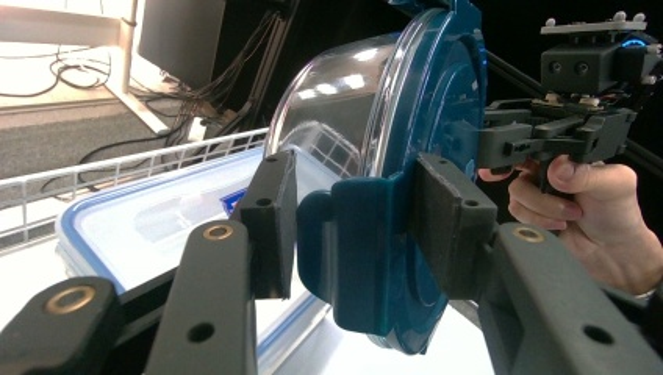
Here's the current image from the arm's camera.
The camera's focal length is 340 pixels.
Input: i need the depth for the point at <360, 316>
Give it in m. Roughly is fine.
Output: 0.12
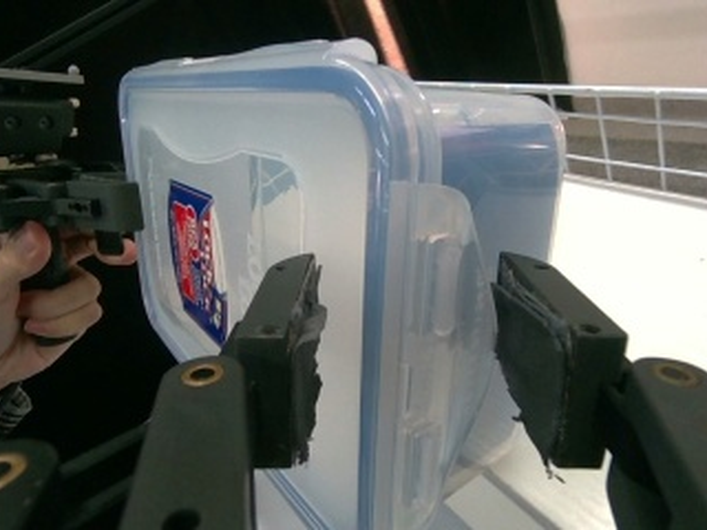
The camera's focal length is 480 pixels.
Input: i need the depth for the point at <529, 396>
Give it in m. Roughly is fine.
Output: 0.09
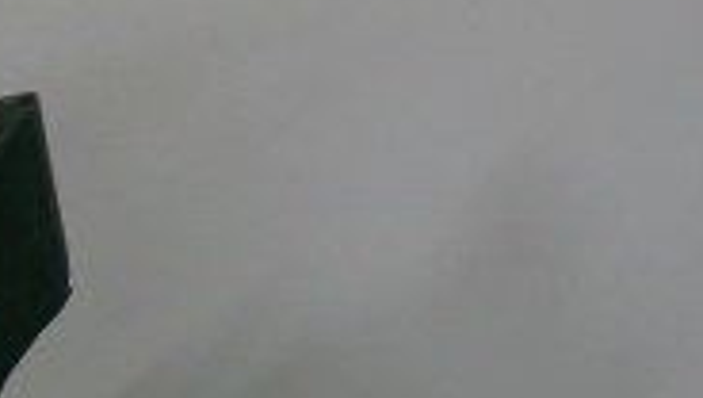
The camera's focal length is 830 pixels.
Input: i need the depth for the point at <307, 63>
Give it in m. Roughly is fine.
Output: 0.17
